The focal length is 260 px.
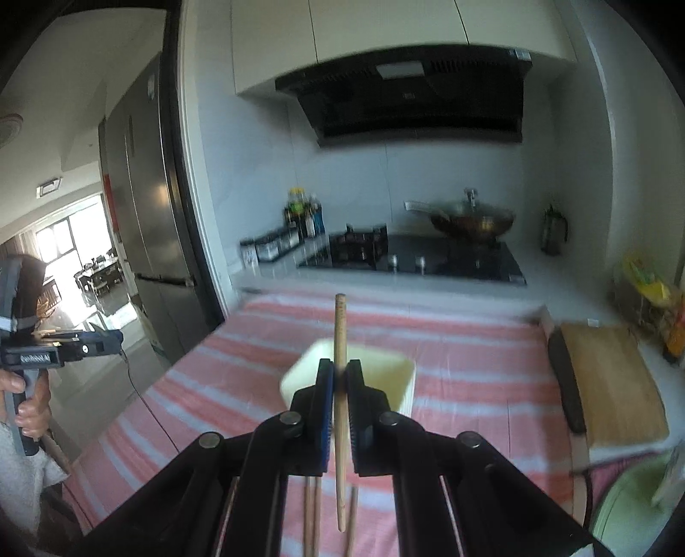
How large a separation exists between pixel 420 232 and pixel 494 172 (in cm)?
45.0

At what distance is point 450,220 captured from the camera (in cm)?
71.2

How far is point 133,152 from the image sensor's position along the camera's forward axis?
32.37 inches

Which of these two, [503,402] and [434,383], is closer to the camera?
[503,402]

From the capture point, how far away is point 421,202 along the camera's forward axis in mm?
1088

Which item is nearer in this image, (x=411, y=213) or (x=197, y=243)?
(x=197, y=243)

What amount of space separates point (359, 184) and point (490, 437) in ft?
3.719

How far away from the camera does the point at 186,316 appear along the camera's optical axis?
44.80 inches

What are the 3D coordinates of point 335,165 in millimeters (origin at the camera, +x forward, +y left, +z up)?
(1159, 12, 629)

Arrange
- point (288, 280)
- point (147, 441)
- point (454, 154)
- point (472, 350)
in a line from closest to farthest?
1. point (147, 441)
2. point (472, 350)
3. point (288, 280)
4. point (454, 154)

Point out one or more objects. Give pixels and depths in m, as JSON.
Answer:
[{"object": "cream box", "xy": [385, 369], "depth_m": 0.376}, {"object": "upright chopstick", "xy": [341, 343], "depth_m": 0.128}]

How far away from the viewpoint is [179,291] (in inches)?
42.24

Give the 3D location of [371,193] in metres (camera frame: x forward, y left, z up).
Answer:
(1.160, -0.156, 0.478)

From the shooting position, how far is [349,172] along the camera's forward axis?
3.778 ft

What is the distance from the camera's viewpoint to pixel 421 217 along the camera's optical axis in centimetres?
111.5

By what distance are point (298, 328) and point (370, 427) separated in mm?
611

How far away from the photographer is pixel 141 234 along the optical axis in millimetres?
1048

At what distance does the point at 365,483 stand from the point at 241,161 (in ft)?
3.572
